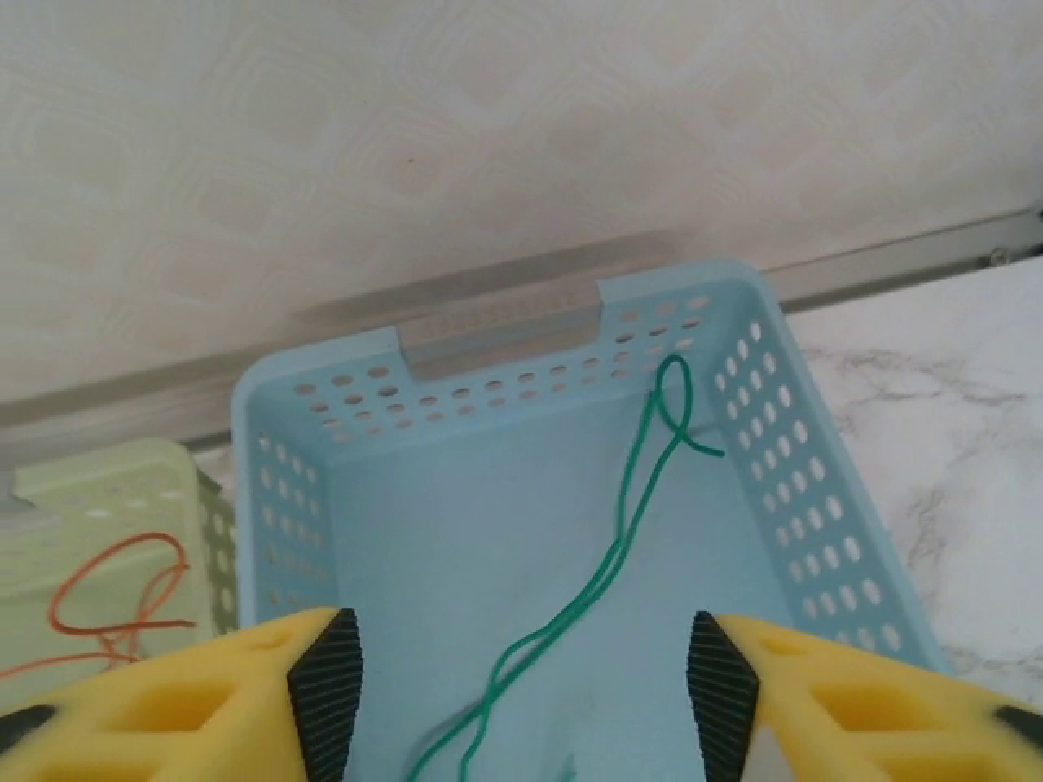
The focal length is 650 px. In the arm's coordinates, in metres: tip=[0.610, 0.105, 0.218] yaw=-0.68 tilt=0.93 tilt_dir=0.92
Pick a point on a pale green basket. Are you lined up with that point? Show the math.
Pale green basket: at (100, 497)
Spot straight below the gripper: (546, 694)
Offset right in the picture ~ -0.169 m
Offset up in the picture ~ 0.064 m
Picture right, in the arm's axes = (cos(yaw), sin(yaw)) = (cos(-0.68), sin(-0.68)) = (0.778, -0.629)
Picture up, in the arm's axes = (-sin(yaw), cos(yaw)) = (0.629, 0.778)
Move = offset right * picture right + offset up * picture up = -0.169 * (0.778, -0.629) + 0.064 * (0.629, 0.778) = (-0.091, 0.156) m
Target = tip + move = (0.610, 0.105) + (-0.091, 0.156) = (0.519, 0.261) m
Distance to move = sqrt((-0.091)**2 + 0.156**2) = 0.181 m
Lined up (within 0.02 m)? 0.181 >= 0.02, so no
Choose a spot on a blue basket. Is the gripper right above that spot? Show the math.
Blue basket: at (440, 505)
Spot straight below the gripper: (546, 694)
Offset right in the picture ~ -0.049 m
Offset up in the picture ~ 0.079 m
Picture right, in the arm's axes = (cos(yaw), sin(yaw)) = (cos(-0.68), sin(-0.68)) = (0.778, -0.629)
Picture up, in the arm's axes = (-sin(yaw), cos(yaw)) = (0.629, 0.778)
Move = offset right * picture right + offset up * picture up = -0.049 * (0.778, -0.629) + 0.079 * (0.629, 0.778) = (0.012, 0.092) m
Target = tip + move = (0.610, 0.105) + (0.012, 0.092) = (0.622, 0.197) m
Distance to move = sqrt(0.012**2 + 0.092**2) = 0.093 m
Lined up (within 0.02 m)? 0.093 >= 0.02, so no
